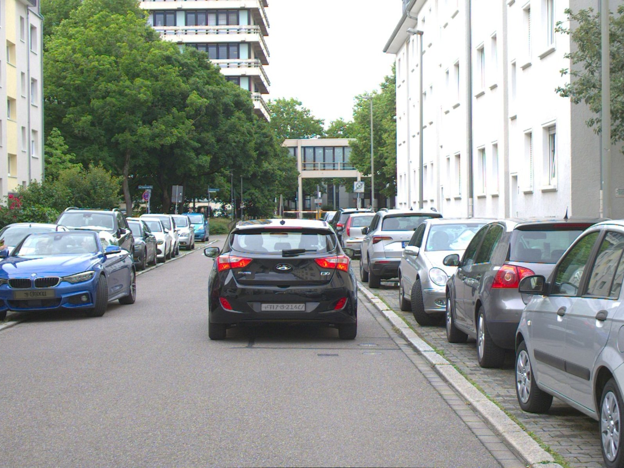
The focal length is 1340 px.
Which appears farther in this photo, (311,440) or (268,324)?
(268,324)

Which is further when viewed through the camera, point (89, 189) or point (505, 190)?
point (89, 189)

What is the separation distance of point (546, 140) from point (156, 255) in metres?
12.6

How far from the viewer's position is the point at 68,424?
9.76 metres

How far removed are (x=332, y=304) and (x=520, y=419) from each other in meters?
5.47

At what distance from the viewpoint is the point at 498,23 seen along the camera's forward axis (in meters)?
39.5

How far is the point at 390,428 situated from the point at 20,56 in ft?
195

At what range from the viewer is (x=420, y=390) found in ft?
37.8

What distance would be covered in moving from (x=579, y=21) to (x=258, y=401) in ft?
62.3

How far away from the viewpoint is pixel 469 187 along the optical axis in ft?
151

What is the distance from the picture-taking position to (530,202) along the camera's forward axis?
119 ft

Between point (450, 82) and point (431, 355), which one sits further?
point (450, 82)

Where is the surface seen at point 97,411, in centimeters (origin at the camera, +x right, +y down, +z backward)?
(-165, 135, -1029)

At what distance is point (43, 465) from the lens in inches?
319

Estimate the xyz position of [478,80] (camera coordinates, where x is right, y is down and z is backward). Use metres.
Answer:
(5.34, -4.90, -42.82)

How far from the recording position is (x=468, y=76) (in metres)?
46.0

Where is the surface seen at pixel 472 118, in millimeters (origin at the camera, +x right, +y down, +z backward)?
(5301, -3802, -44138)

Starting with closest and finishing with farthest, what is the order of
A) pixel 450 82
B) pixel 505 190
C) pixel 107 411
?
pixel 107 411 < pixel 505 190 < pixel 450 82

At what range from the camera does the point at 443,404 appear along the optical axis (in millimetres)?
10810

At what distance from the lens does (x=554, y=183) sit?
3118cm

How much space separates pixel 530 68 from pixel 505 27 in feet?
14.8

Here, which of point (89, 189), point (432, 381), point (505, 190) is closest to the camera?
point (432, 381)

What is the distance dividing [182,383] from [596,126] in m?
17.9
